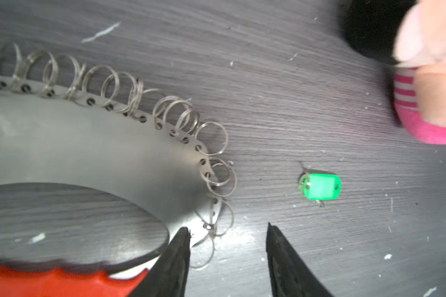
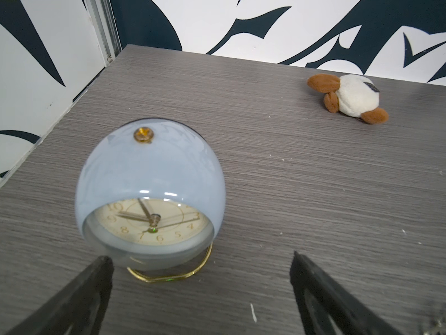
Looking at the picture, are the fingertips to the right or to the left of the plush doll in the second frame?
left
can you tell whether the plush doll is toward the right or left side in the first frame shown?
right
